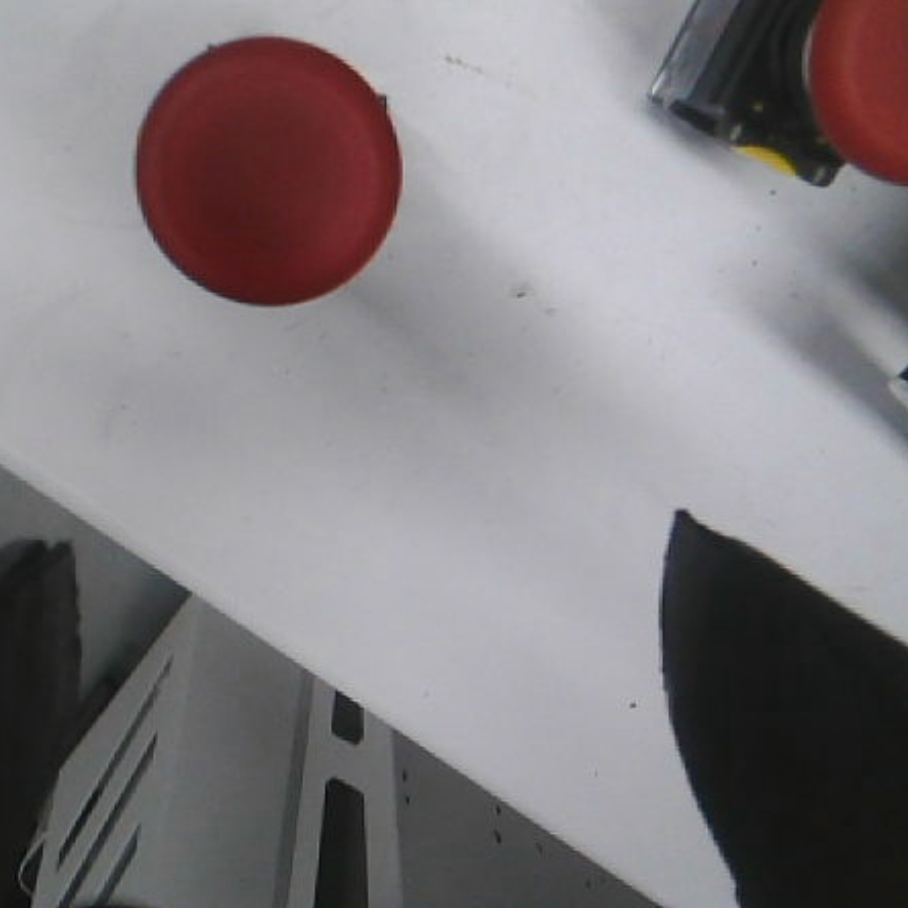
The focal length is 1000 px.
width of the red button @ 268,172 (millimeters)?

The physical width of the red button @ 268,172 comes out to 37 millimeters.

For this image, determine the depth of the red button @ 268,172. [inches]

Along the camera's viewing axis, the red button @ 268,172 is 5.6 inches out.

